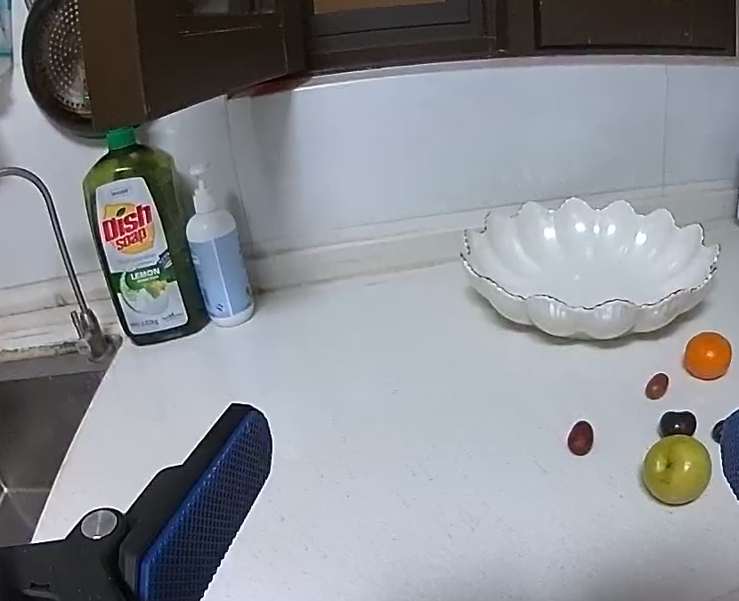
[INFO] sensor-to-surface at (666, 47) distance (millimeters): 674
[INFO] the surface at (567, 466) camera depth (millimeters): 375
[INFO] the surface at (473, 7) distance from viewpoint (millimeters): 718
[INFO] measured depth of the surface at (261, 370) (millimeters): 556
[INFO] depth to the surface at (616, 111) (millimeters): 655
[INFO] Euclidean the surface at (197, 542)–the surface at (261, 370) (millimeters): 476
